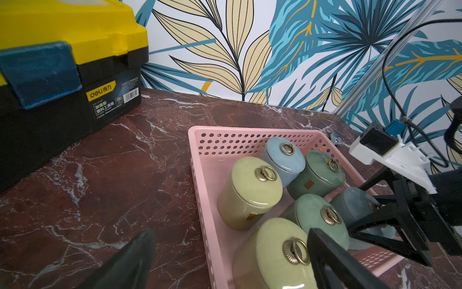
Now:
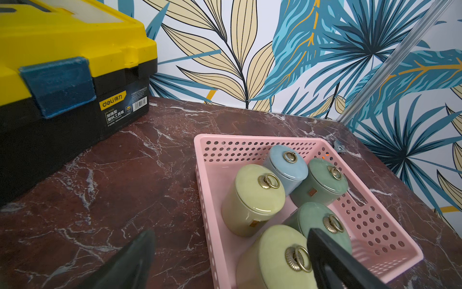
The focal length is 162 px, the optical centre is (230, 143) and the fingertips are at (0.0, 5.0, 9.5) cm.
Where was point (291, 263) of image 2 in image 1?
[288, 256]
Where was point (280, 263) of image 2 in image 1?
[278, 256]
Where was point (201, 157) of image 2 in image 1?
[196, 150]
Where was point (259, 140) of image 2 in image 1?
[255, 132]
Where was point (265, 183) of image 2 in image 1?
[262, 176]
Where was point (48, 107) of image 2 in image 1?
[27, 96]
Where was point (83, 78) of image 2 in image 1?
[66, 65]
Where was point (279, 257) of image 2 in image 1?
[276, 251]
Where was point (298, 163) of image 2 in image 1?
[295, 155]
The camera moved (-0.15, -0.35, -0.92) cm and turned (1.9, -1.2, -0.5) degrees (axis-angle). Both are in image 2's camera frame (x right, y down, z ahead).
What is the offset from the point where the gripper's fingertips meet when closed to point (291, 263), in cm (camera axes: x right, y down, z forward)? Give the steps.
In image 1: (288, 256)
Lens distortion: small
Corrected for the turn = (288, 256) rotated by (-1.9, 1.2, 0.5) degrees = (292, 266)
Parallax in y = 266 - 263 = 3 px, too small to triangulate
Depth ≈ 17.2 cm
Right of the camera ≈ 6.4 cm
Down from the camera ≈ 11.9 cm
Offset = (right, down, depth) - fingertips = (6.4, 11.9, 17.2) - (0.0, 5.0, 9.5) = (6.4, 6.9, 7.7) cm
Is that point where the fingertips would close? no
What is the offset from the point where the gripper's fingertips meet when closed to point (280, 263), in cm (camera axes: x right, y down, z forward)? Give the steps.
In image 1: (278, 256)
Lens distortion: small
Corrected for the turn = (278, 256) rotated by (-1.9, 1.2, 0.5) degrees = (282, 265)
Parallax in x = 282 - 280 = 2 px, too small to triangulate
Depth ≈ 17.3 cm
Right of the camera ≈ 5.3 cm
Down from the camera ≈ 12.0 cm
Offset = (right, down, depth) - fingertips = (5.3, 12.0, 17.3) - (0.0, 5.0, 9.5) = (5.3, 7.0, 7.8) cm
Is that point where the fingertips would close? no
